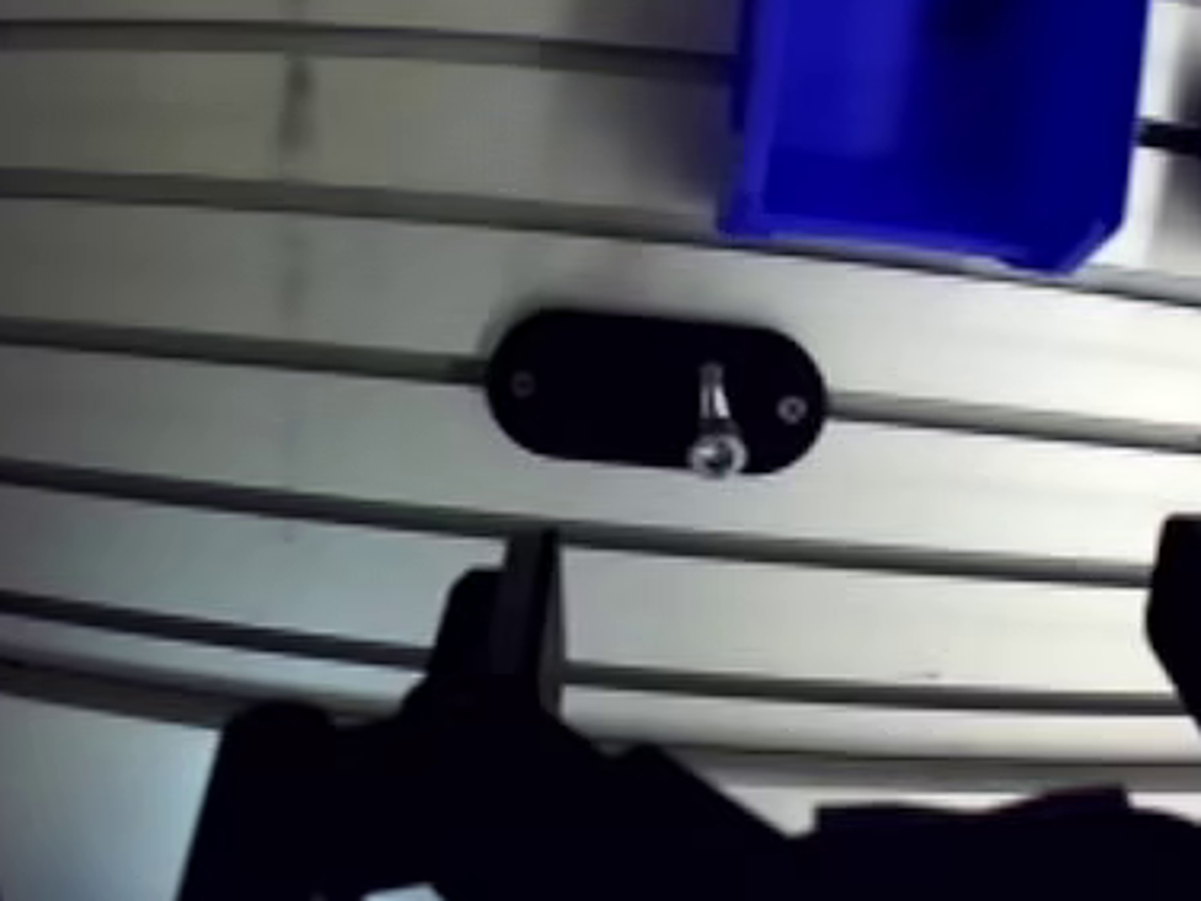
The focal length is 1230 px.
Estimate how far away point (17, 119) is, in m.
0.36
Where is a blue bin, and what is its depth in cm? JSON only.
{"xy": [915, 170], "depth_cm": 36.3}
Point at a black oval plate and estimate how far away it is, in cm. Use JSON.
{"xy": [576, 391], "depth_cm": 37.2}
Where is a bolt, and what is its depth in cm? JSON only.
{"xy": [710, 420], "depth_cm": 34.2}
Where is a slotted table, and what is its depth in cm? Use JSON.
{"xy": [260, 123], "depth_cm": 36.1}
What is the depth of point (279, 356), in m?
0.39
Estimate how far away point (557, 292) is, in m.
0.38
